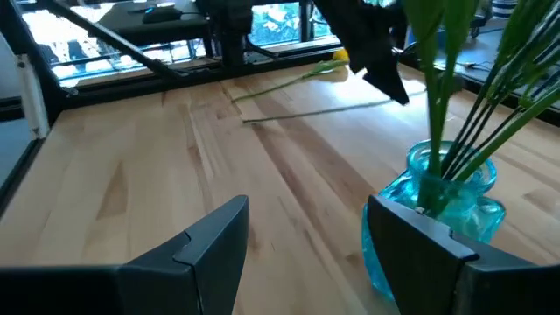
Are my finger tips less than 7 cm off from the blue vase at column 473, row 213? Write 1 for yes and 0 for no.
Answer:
0
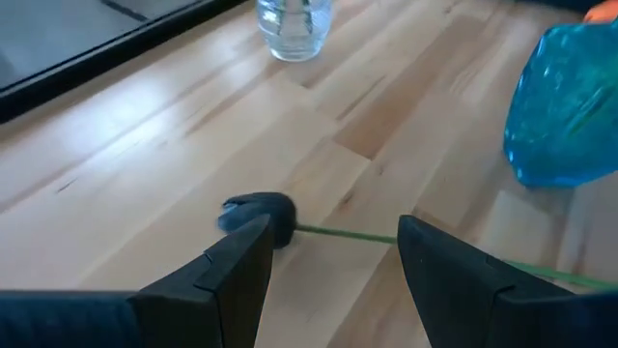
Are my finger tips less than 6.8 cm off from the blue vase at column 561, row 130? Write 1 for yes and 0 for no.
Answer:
0
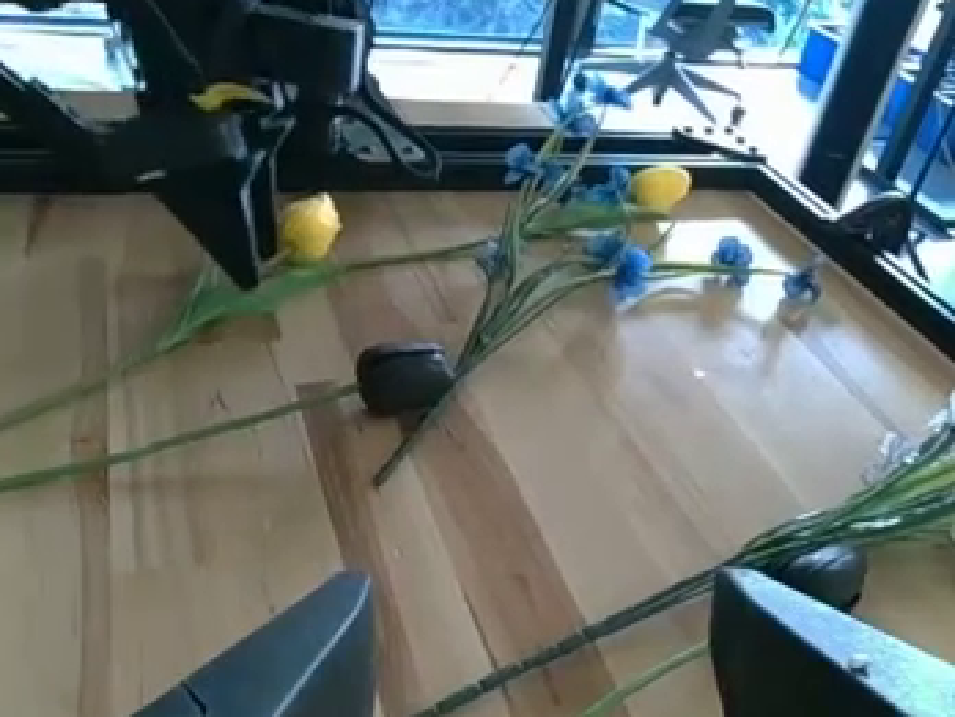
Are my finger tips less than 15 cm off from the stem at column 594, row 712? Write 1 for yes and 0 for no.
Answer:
0
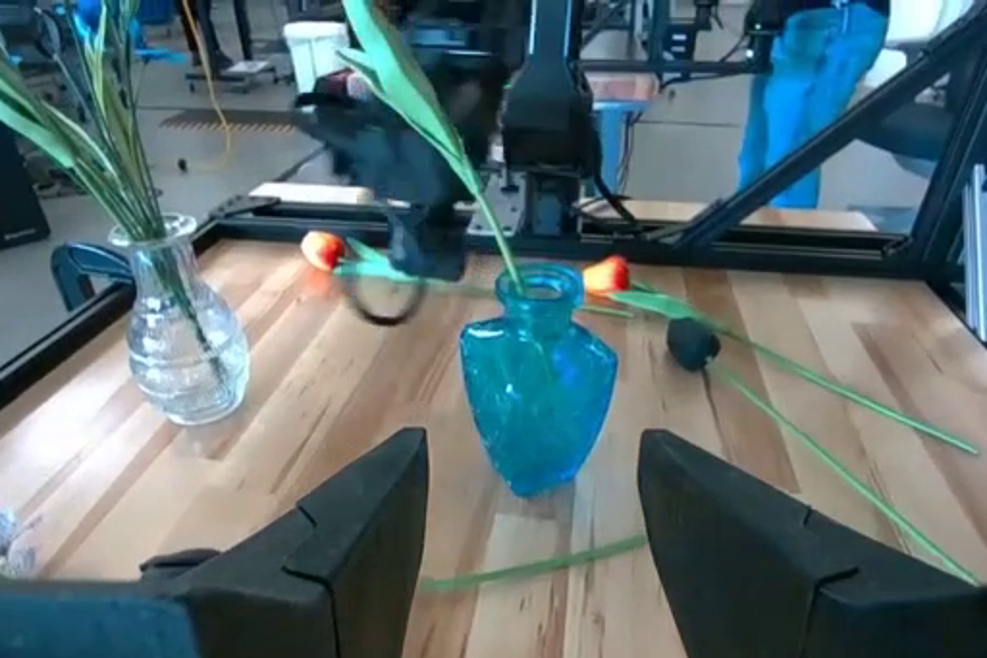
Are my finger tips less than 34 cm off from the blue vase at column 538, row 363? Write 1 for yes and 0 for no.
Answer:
1
